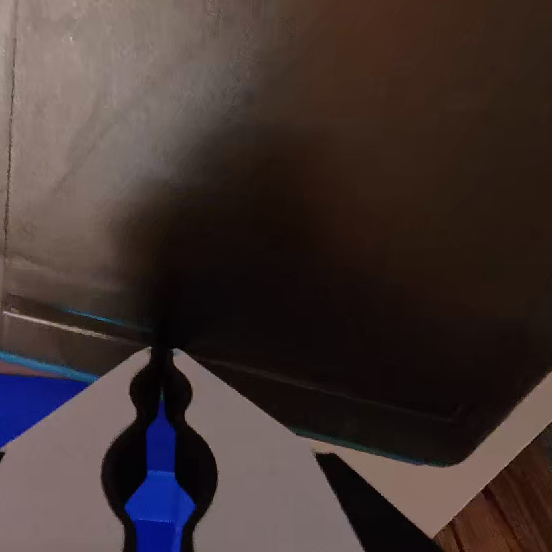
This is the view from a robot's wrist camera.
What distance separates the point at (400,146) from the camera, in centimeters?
About 12.9 centimeters
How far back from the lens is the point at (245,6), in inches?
About 4.5 inches
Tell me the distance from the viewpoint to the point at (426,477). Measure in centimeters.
About 50.7 centimeters
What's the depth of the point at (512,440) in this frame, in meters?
About 0.491 meters
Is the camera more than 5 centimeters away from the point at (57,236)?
Yes
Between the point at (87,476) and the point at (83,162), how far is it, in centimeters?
About 7.1 centimeters
